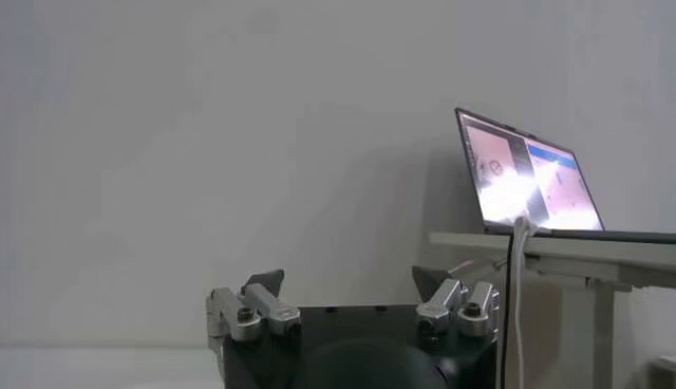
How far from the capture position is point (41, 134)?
47.4 centimetres

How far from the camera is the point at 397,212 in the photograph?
2.237 ft

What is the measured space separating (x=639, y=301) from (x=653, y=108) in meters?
0.564

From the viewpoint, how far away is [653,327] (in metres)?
0.929

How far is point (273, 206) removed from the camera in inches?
23.28

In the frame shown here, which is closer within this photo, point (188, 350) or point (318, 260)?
point (188, 350)

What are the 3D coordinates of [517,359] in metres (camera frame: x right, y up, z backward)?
(0.198, -0.178, -0.387)

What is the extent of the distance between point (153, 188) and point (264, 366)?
482 mm

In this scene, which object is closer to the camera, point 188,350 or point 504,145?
point 188,350

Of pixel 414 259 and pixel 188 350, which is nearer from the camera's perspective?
pixel 188 350

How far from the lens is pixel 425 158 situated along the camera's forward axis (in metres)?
0.713

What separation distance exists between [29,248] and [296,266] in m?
0.371

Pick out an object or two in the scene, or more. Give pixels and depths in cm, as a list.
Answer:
- laptop (528, 174): 68.1 cm
- side table (570, 248): 37.0 cm

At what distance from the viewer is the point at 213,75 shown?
22.17 inches

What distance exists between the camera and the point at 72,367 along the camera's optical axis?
0.401 m

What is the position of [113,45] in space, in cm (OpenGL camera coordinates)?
(-33.6, 22.9, -50.9)

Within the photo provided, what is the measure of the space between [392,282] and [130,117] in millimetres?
524

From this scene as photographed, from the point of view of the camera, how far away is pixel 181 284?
1.728 feet
